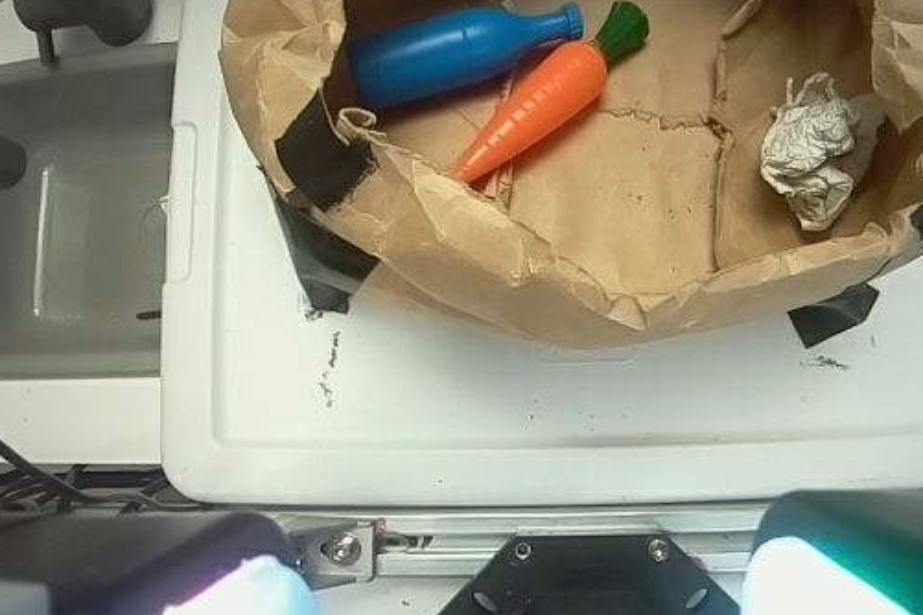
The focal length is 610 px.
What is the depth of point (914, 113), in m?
0.192
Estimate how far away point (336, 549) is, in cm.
27.5
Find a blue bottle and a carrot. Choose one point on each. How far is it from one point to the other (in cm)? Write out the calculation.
Blue bottle: pixel (413, 61), depth ≈ 27.3 cm
Carrot: pixel (564, 83), depth ≈ 27.9 cm
Offset in the image plane ≈ 7.0 cm
Depth offset = 27.9 - 27.3 = 0.6 cm
Distance = √(offset in the image plane² + depth offset²) = √(7.0² + 0.6²) = 7.0 cm
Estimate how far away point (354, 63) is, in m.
0.273
